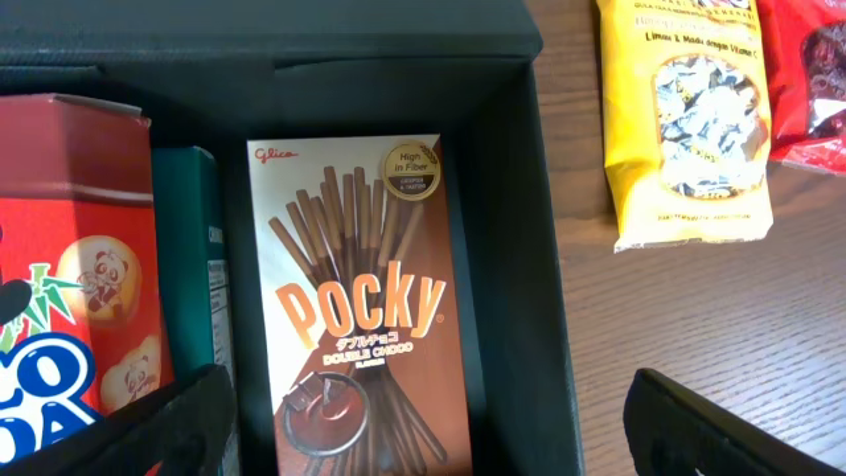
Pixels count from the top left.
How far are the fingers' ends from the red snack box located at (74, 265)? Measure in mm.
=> 80 millimeters
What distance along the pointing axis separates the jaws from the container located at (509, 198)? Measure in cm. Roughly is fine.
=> 7 centimeters
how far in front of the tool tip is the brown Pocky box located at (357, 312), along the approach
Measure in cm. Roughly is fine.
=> 7 centimeters
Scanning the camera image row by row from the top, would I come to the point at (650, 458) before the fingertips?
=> No
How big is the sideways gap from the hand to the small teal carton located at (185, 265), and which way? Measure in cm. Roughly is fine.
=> Left by 8 centimeters
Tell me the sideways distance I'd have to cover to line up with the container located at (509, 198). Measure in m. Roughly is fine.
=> Right by 0.03 meters
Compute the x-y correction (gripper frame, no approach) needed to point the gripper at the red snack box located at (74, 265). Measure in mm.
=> Left by 75 millimeters, then up by 27 millimeters
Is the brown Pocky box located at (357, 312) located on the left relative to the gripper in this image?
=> Yes
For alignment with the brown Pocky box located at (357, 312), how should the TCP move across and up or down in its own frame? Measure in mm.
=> Left by 26 millimeters, then down by 27 millimeters
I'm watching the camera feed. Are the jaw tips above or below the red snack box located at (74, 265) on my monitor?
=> Below
